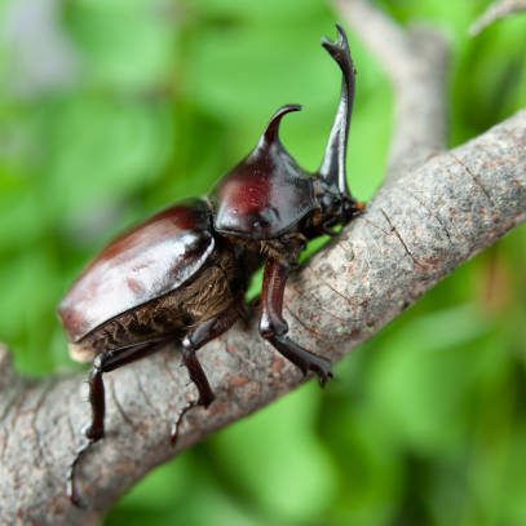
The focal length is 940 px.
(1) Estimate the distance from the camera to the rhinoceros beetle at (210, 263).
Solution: ~12.2 cm.
